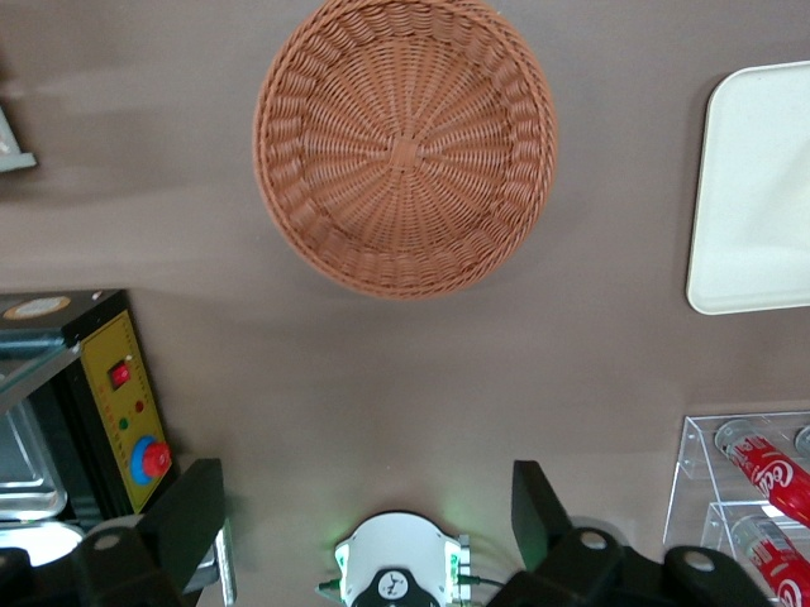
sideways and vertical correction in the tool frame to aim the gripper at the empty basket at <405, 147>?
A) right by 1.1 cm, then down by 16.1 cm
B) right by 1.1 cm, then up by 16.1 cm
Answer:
B
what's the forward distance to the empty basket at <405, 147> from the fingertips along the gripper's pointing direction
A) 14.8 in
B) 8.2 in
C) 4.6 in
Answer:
A
